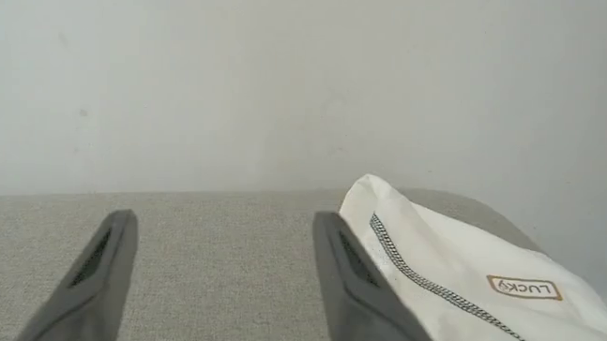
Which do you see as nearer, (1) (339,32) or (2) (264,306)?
(2) (264,306)

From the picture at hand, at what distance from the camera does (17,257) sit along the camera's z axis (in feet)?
1.025

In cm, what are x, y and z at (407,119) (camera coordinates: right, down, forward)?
(12.4, -6.2, 58.9)

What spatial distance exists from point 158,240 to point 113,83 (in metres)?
0.245

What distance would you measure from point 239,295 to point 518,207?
49.9cm

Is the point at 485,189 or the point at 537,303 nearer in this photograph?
the point at 537,303

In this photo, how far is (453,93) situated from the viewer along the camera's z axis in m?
0.581

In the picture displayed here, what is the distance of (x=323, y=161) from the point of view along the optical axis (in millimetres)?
598

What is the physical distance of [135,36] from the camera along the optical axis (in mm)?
485

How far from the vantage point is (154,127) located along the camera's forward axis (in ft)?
1.767

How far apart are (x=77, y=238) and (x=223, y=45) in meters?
0.270

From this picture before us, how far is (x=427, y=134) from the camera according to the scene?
602mm

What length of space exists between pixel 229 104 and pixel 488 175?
0.352 meters

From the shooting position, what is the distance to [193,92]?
527 mm

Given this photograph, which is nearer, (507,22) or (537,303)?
(537,303)

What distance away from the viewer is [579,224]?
70.7cm

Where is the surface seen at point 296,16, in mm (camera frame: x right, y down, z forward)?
(-8, -168, 506)

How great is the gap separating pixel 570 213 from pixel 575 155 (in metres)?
0.091

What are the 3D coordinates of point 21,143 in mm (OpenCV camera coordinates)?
(-346, -32, 519)

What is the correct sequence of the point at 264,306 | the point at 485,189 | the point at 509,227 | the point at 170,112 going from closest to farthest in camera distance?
the point at 264,306
the point at 509,227
the point at 170,112
the point at 485,189

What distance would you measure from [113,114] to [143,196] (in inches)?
6.33

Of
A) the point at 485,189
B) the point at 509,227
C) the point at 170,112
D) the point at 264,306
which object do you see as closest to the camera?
the point at 264,306

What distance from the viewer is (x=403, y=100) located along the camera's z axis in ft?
1.888
